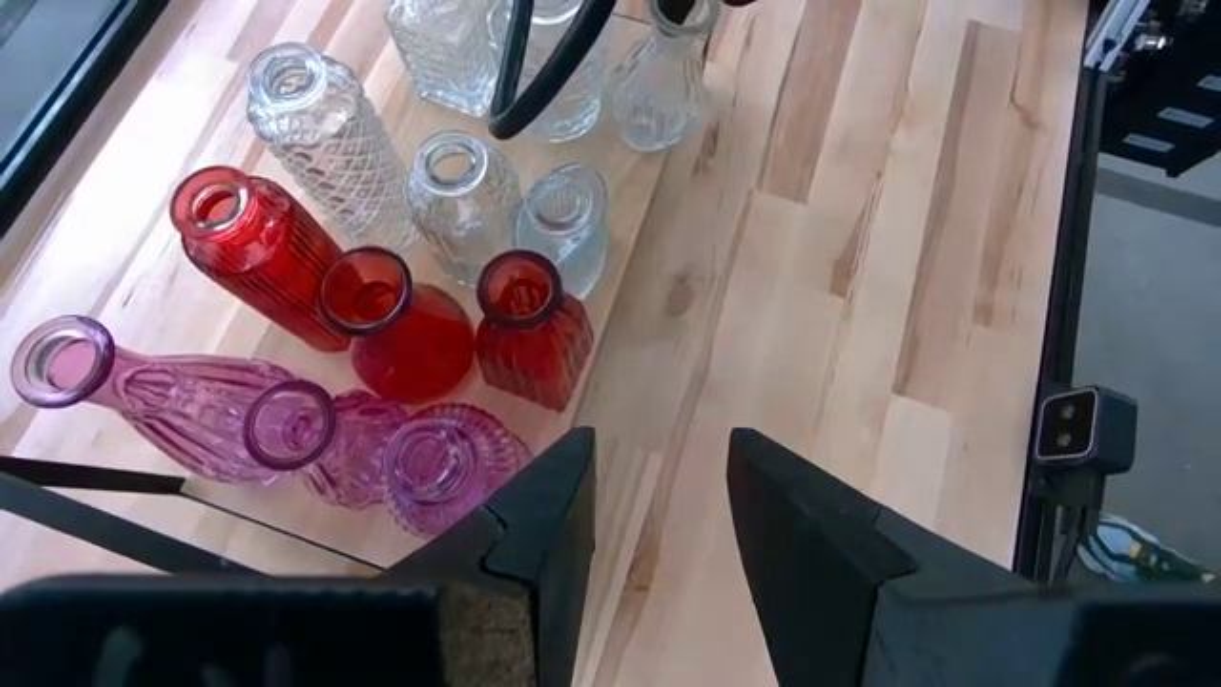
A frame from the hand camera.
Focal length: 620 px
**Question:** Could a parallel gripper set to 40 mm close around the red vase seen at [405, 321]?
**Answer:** nope

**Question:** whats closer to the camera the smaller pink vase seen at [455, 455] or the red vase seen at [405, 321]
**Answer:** the smaller pink vase

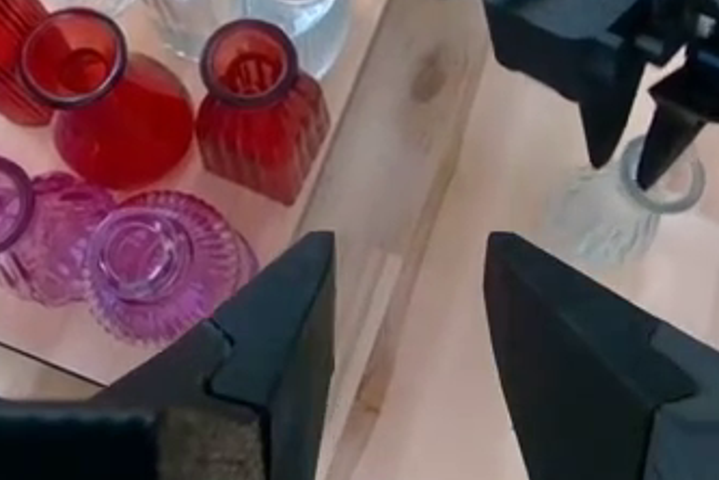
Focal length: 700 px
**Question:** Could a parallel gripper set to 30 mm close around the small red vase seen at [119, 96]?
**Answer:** nope

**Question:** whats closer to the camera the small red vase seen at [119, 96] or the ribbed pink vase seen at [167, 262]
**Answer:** the ribbed pink vase

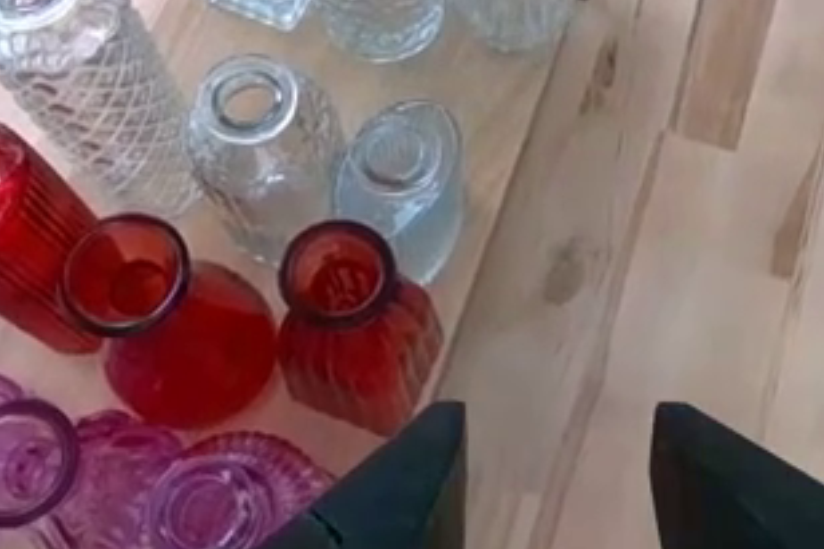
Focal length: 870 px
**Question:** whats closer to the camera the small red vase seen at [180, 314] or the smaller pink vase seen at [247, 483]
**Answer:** the smaller pink vase

